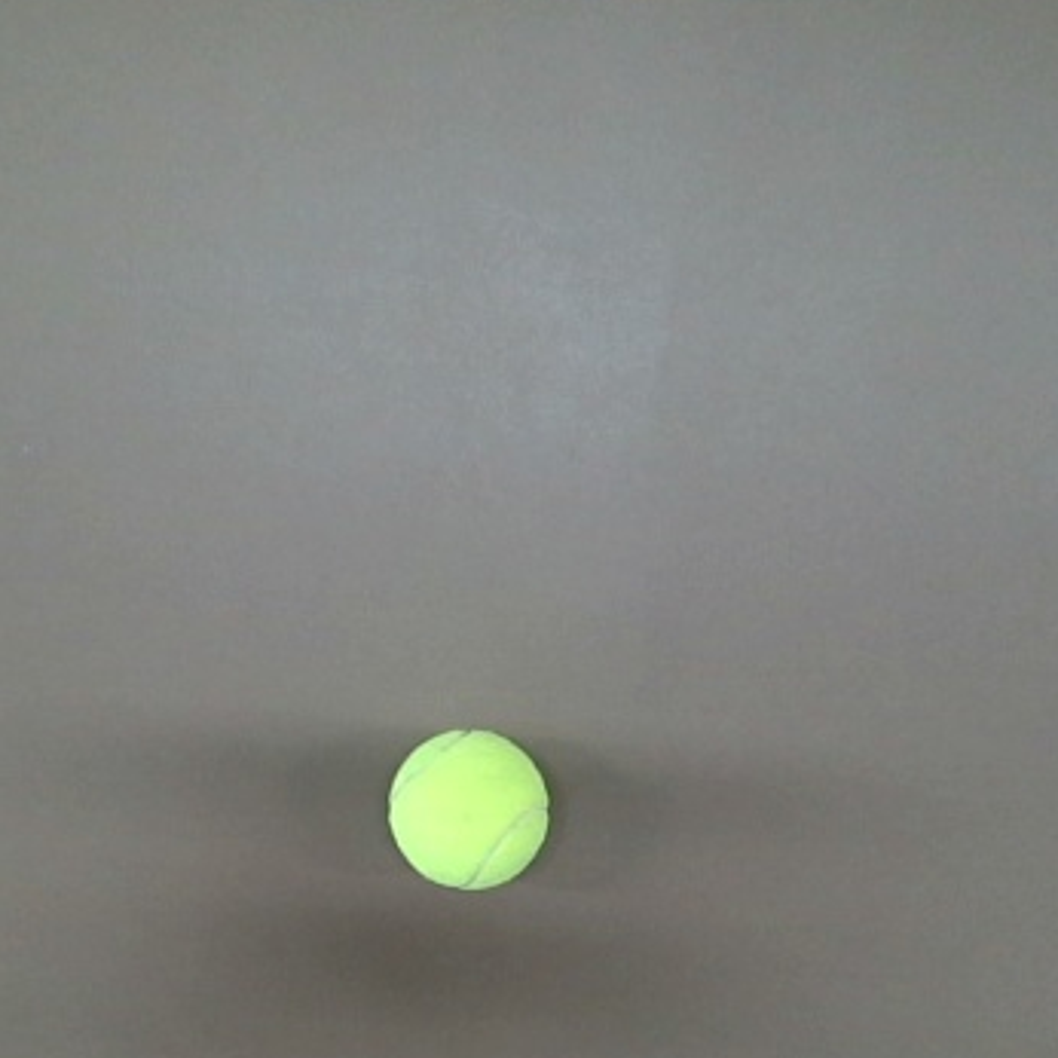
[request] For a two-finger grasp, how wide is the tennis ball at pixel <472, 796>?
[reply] I'd say 2.5 inches.
